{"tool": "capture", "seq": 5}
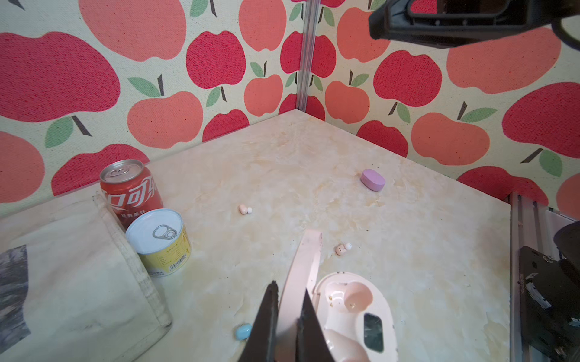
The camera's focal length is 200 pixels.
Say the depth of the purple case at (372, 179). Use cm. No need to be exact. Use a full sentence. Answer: In camera coordinates, the purple case at (372, 179) has a depth of 50cm.
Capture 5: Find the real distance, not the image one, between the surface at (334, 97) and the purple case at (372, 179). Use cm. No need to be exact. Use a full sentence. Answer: distance from the surface at (334, 97) to the purple case at (372, 179) is roughly 42cm
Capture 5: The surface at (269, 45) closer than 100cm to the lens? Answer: Yes.
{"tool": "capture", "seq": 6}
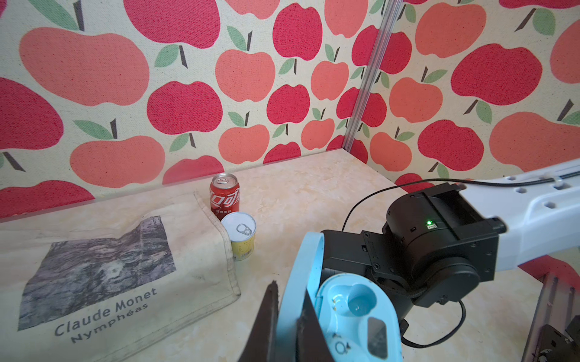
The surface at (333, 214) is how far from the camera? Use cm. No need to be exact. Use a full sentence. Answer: The distance between the lens and the surface at (333, 214) is 59cm.
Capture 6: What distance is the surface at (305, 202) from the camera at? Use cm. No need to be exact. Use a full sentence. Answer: The distance between the camera and the surface at (305, 202) comes out to 61cm.
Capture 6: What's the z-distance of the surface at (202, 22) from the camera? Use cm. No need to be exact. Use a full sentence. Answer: Measured from the camera, the surface at (202, 22) is 48cm away.
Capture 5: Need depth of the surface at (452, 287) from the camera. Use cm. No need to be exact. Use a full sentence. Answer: The camera sees the surface at (452, 287) at a depth of 33cm.
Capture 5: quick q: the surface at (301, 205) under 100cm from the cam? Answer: Yes.
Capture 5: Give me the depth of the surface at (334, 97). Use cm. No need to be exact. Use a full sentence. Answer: The camera sees the surface at (334, 97) at a depth of 79cm.
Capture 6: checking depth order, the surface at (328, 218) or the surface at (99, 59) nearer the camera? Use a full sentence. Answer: Between the surface at (99, 59) and the surface at (328, 218), the nearer to the camera turns out to be the surface at (99, 59).
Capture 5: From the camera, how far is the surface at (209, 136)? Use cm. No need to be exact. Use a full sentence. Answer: The surface at (209, 136) is at a depth of 64cm.
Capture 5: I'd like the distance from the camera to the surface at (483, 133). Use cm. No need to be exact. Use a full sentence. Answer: The distance between the lens and the surface at (483, 133) is 54cm.
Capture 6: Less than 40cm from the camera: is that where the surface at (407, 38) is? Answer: No.
